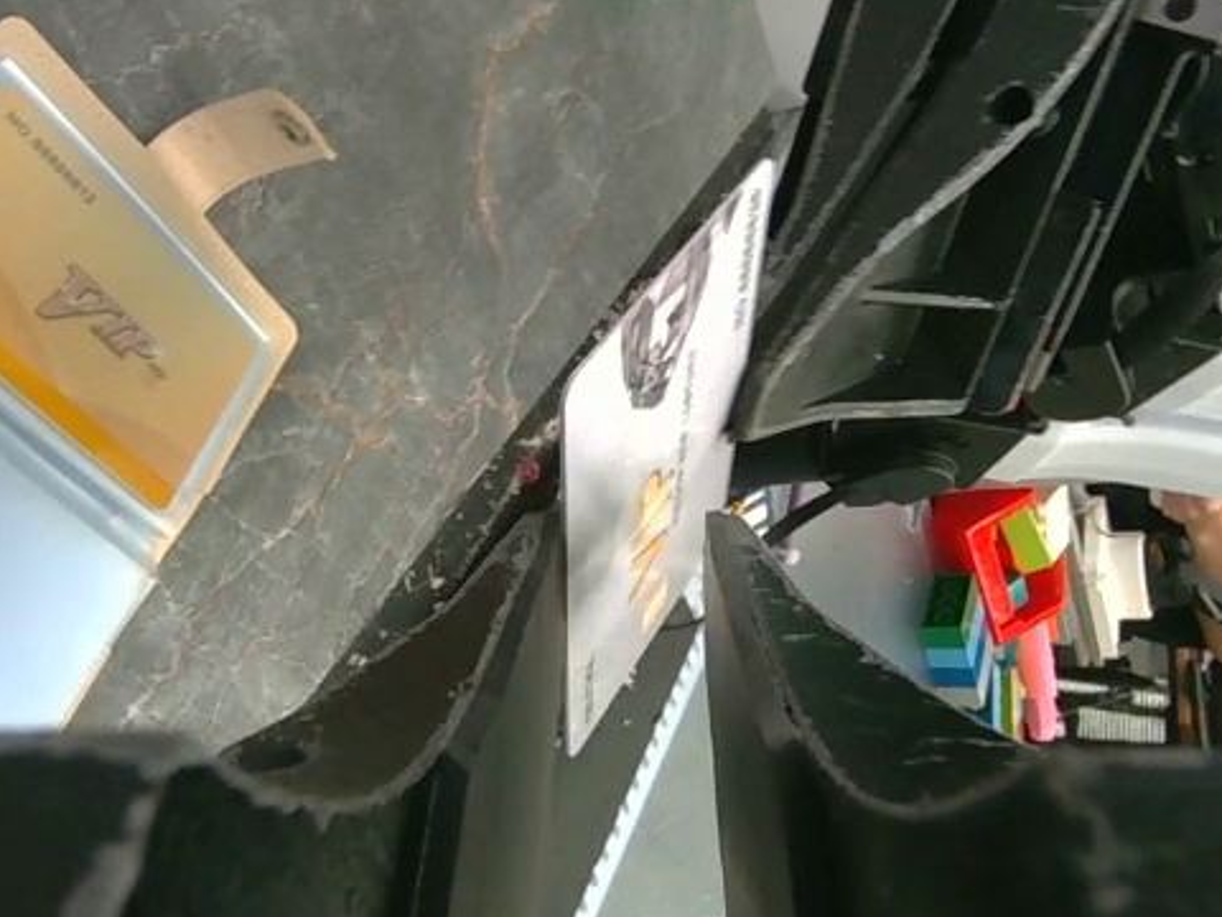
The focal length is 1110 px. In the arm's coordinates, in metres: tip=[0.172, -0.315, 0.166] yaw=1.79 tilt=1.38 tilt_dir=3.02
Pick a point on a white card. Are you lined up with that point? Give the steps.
White card: pixel (647, 403)
Going straight down, the gripper lands at: (6, 606)
Error right in the image ≈ -0.003 m
Error up in the image ≈ 0.018 m
Image right, in the arm's axes = (cos(yaw), sin(yaw)) = (cos(1.79), sin(1.79)) = (-0.217, 0.976)
Image up, in the arm's axes = (-sin(yaw), cos(yaw)) = (-0.976, -0.217)
Move = error right · image right + error up · image up = -0.003 · (-0.217, 0.976) + 0.018 · (-0.976, -0.217) = (-0.017, -0.007) m
Goal = tip + move = (0.172, -0.315) + (-0.017, -0.007) = (0.155, -0.322) m
Distance to move = √((-0.017)² + (-0.007)²) = 0.018 m
Lined up (within 0.02 m)? 0.018 < 0.02, so yes
